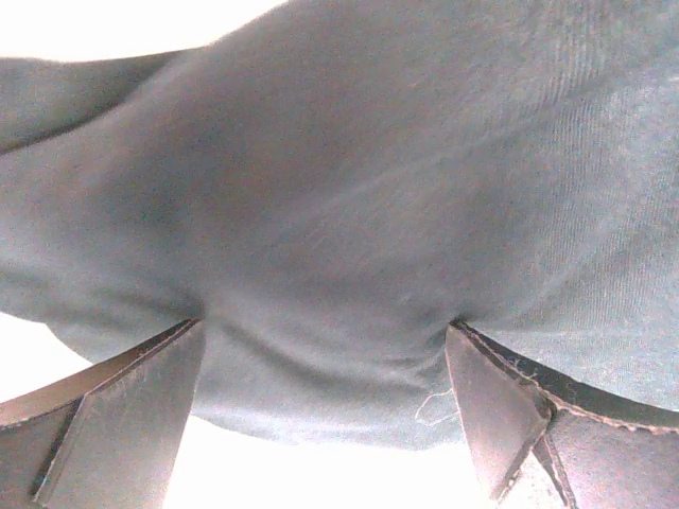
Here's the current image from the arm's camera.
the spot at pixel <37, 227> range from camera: 0.117 m
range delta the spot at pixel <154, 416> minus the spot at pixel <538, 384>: 0.021 m
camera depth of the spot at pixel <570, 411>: 0.069 m
